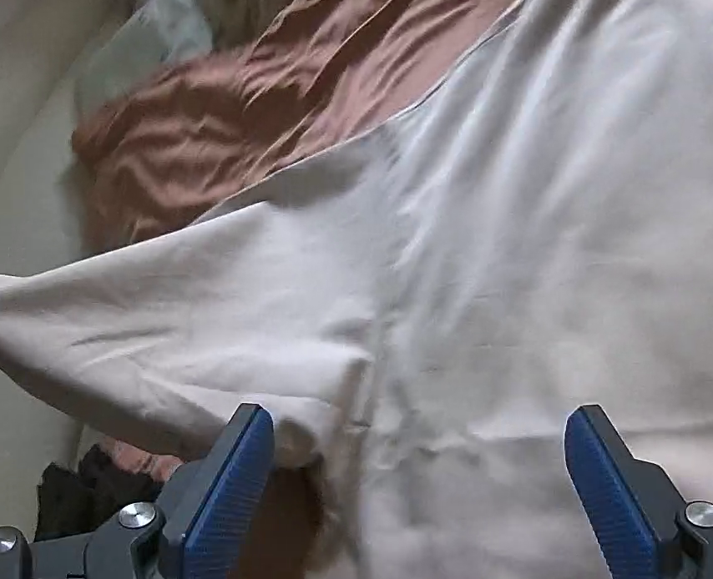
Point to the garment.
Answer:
(677,218)

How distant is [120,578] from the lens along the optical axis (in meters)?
0.063

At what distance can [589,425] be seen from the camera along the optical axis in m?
0.101

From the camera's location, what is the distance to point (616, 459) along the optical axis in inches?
3.46

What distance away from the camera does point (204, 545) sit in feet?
0.250

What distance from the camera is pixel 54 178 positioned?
983 mm

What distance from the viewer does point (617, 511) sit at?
7.9 centimetres

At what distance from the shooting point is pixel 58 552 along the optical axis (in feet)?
0.229

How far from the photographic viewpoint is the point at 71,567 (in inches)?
2.63
